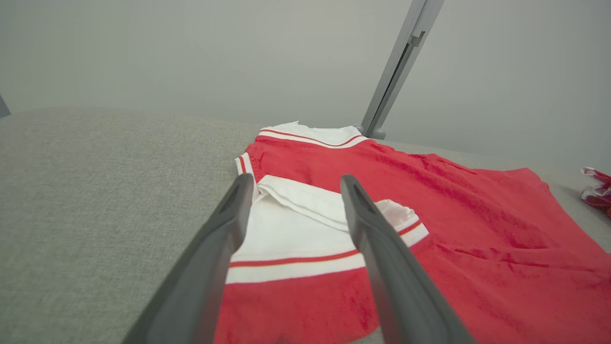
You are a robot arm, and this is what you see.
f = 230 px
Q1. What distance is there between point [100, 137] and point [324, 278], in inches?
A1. Around 11.0 in.

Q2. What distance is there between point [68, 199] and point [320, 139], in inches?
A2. Around 10.6 in.

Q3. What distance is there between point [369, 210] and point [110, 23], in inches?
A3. Around 25.9 in.

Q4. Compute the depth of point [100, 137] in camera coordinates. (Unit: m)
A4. Around 0.251 m.

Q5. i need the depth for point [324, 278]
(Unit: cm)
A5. Maybe 15.7 cm.

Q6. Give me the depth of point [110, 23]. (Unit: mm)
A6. Roughly 469 mm from the viewpoint.

